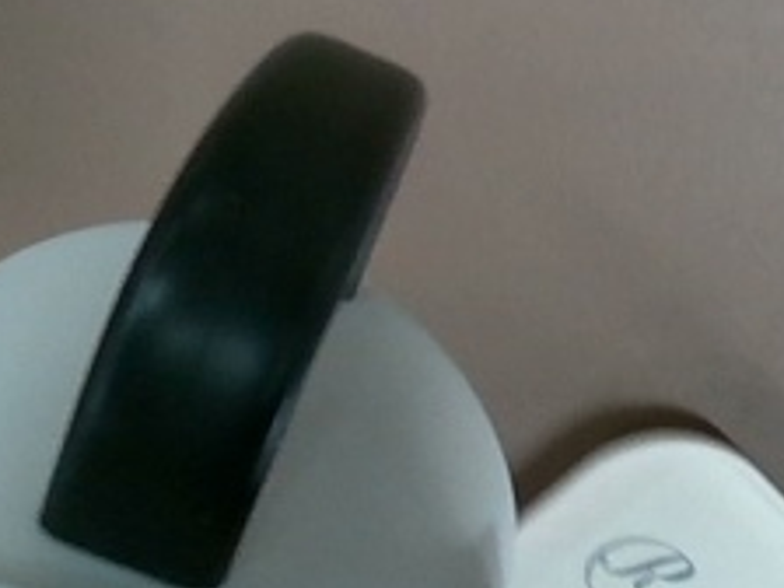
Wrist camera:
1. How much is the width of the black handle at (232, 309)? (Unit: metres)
0.016 meters
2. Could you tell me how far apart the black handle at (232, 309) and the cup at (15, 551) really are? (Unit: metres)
0.025 meters
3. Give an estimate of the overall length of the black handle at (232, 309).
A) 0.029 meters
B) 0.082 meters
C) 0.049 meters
C)
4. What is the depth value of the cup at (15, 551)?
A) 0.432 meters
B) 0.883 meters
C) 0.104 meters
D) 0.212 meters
C)
